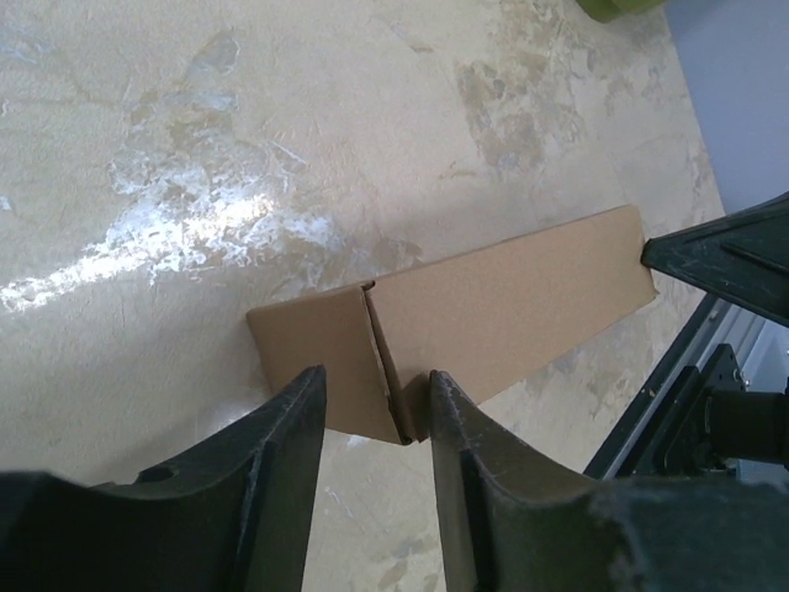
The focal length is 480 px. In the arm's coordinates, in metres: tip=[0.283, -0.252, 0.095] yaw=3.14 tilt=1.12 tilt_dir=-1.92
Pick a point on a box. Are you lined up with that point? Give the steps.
Box: at (486, 315)
Going straight down, the gripper lands at: (375, 379)
Gap right in the image ≈ 0.041 m
Gap up in the image ≈ 0.022 m
Image right, in the arm's axes = (cos(yaw), sin(yaw)) = (cos(3.14), sin(3.14)) = (-1.000, 0.002)
Image up, in the arm's axes = (-sin(yaw), cos(yaw)) = (-0.002, -1.000)
Move = gap right * image right + gap up * image up = 0.041 * (-1.000, 0.002) + 0.022 * (-0.002, -1.000) = (-0.041, -0.022) m
New position = tip + move = (0.283, -0.252) + (-0.041, -0.022) = (0.242, -0.274) m
Length of the move = sqrt((-0.041)^2 + (-0.022)^2) = 0.047 m
Lined up (within 0.02 m)? 0.047 >= 0.02, so no
